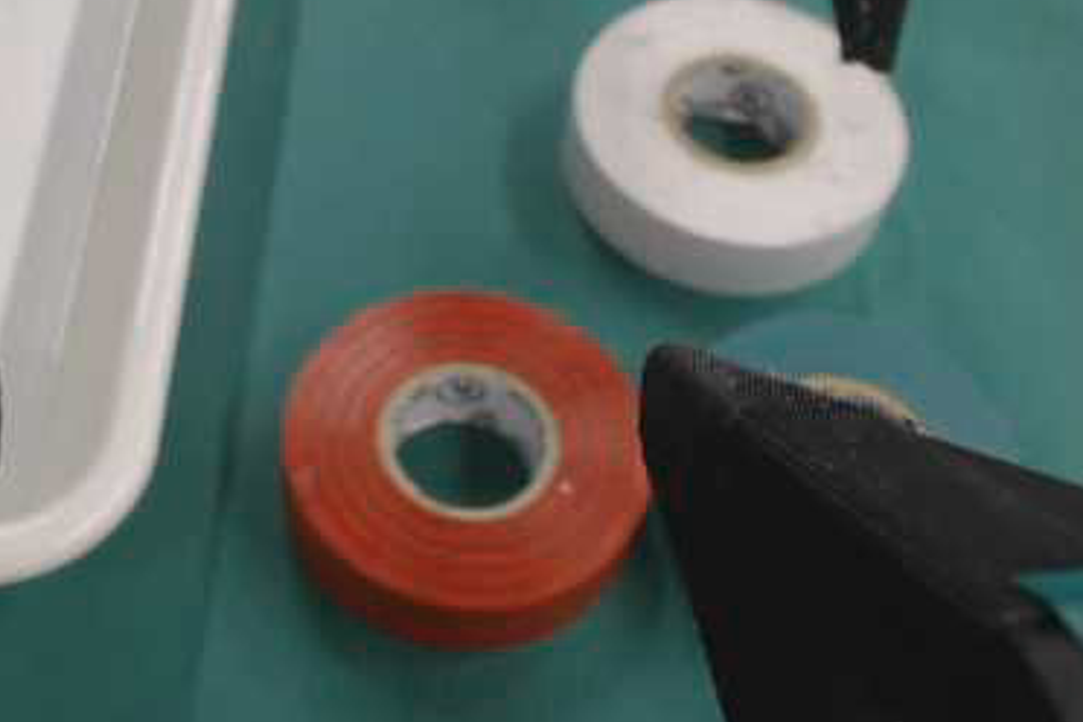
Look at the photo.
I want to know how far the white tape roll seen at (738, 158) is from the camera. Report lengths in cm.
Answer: 43.7 centimetres
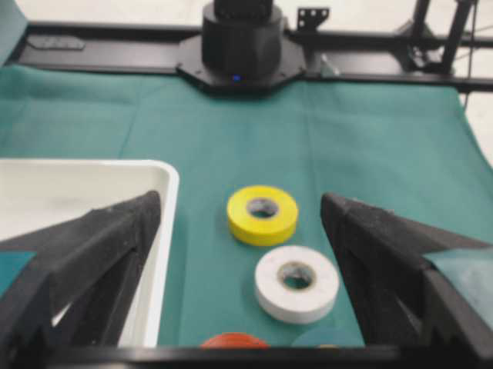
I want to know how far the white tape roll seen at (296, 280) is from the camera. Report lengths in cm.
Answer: 46.7 centimetres
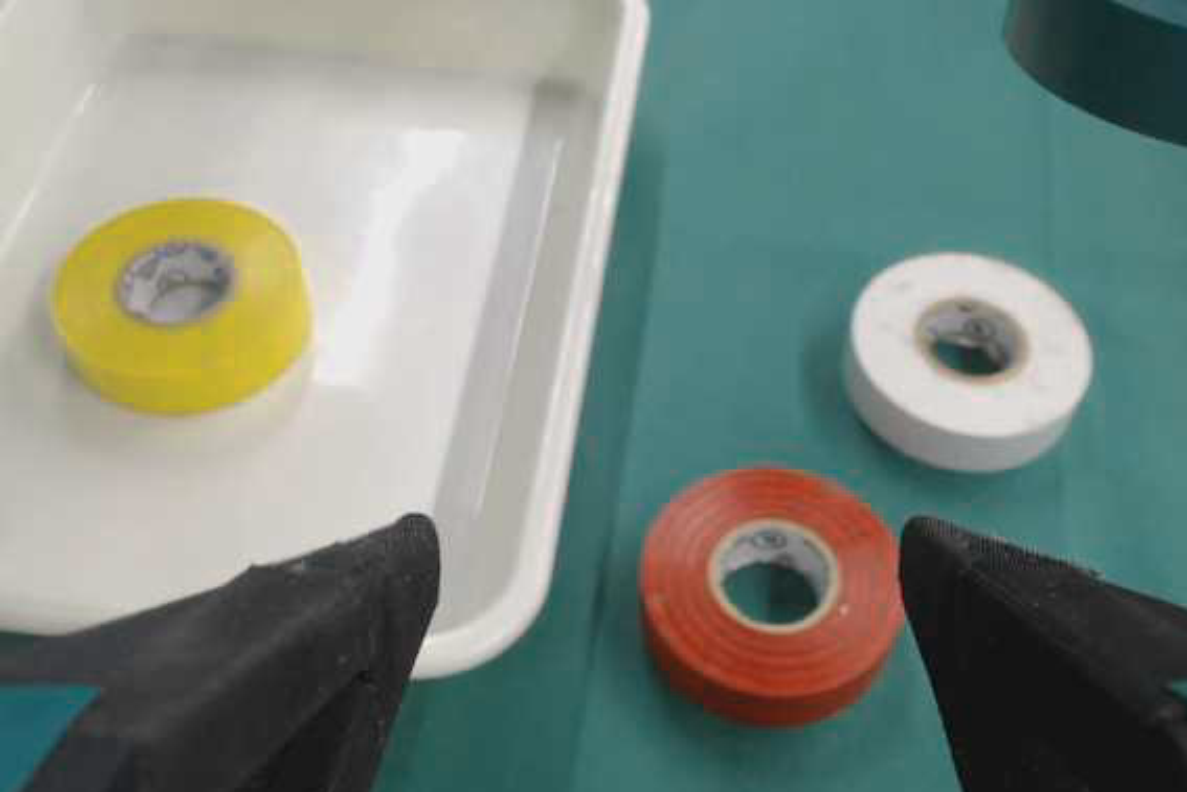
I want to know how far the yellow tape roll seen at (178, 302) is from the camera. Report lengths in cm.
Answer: 42.3 centimetres
